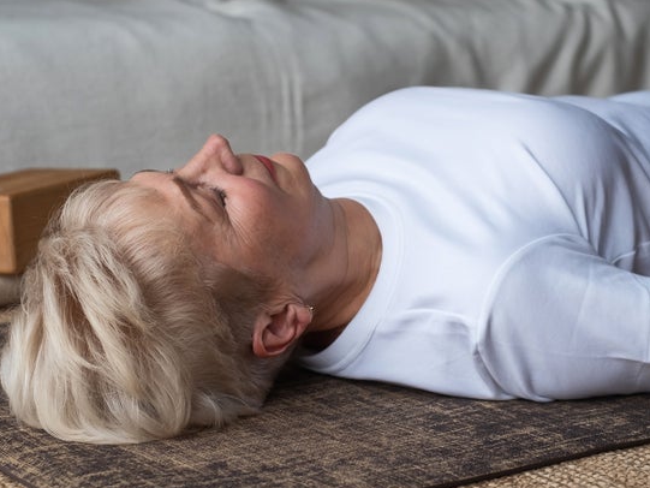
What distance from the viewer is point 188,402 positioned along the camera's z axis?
123cm

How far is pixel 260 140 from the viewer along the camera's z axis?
221cm

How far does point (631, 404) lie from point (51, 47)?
1155mm

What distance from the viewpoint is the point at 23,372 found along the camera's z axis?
1237 millimetres

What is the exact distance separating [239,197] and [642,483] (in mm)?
486

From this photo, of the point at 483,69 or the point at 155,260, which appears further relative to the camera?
the point at 483,69

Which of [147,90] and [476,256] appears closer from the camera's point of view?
[476,256]

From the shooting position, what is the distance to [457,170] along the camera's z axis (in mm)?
1411

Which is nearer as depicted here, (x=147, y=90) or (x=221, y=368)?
(x=221, y=368)

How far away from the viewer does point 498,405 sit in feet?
4.38

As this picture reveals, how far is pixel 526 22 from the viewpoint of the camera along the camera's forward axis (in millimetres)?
2639

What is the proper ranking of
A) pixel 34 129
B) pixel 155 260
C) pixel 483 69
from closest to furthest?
pixel 155 260 < pixel 34 129 < pixel 483 69

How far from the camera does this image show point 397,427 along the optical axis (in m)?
1.28

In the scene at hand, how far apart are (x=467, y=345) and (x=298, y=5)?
1.33m

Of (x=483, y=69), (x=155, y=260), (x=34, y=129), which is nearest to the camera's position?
(x=155, y=260)

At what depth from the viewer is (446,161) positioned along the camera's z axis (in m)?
1.43

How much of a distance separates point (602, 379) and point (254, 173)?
0.43 meters

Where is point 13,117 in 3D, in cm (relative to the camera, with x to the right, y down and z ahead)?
(-50, -20, 195)

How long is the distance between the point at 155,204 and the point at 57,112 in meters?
0.82

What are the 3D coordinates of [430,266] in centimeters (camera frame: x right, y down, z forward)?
(11, 2, 129)

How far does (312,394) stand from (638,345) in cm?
38

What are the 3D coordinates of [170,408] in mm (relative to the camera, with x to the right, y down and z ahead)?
(-155, 164, 1219)

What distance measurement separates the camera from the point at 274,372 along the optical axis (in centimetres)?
137
